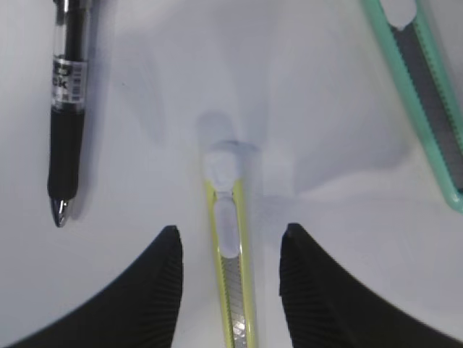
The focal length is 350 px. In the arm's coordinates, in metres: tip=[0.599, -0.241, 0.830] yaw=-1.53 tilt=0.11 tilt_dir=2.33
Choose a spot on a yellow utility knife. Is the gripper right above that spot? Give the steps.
Yellow utility knife: pixel (222, 163)
Where the gripper would land: (232, 199)
Error right in the image ≈ -0.004 m
Error up in the image ≈ 0.015 m
Image right, in the arm's axes = (cos(yaw), sin(yaw)) = (cos(-1.53), sin(-1.53)) = (0.041, -0.999)
Image up, in the arm's axes = (-sin(yaw), cos(yaw)) = (0.999, 0.041)
Move = error right × image right + error up × image up = -0.004 × (0.041, -0.999) + 0.015 × (0.999, 0.041) = (0.015, 0.005) m
Target = tip + move = (0.599, -0.241) + (0.015, 0.005) = (0.614, -0.236) m
Length of the move = √(0.015² + 0.005²) = 0.016 m
Lined up (within 0.02 m)? 0.016 < 0.02, so yes
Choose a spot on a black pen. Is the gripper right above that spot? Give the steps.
Black pen: pixel (73, 12)
Where the gripper would land: (232, 199)
Error right in the image ≈ -0.054 m
Error up in the image ≈ 0.066 m
Image right, in the arm's axes = (cos(yaw), sin(yaw)) = (cos(-1.53), sin(-1.53)) = (0.041, -0.999)
Image up, in the arm's axes = (-sin(yaw), cos(yaw)) = (0.999, 0.041)
Move = error right × image right + error up × image up = -0.054 × (0.041, -0.999) + 0.066 × (0.999, 0.041) = (0.064, 0.057) m
Target = tip + move = (0.599, -0.241) + (0.064, 0.057) = (0.663, -0.184) m
Length of the move = √(0.064² + 0.057²) = 0.086 m
Lined up (within 0.02 m)? 0.086 ≥ 0.02, so no
